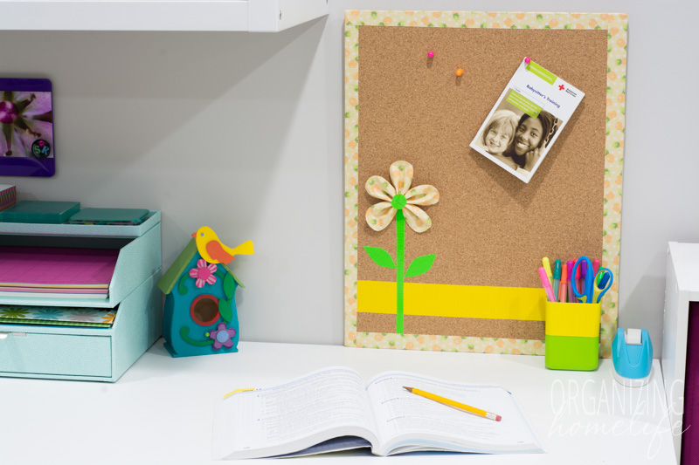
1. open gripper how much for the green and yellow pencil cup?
roughly 8 cm
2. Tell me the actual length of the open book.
roughly 42 cm
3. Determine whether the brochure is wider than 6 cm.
yes
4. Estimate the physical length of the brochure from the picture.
roughly 16 cm
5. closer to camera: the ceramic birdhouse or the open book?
the open book
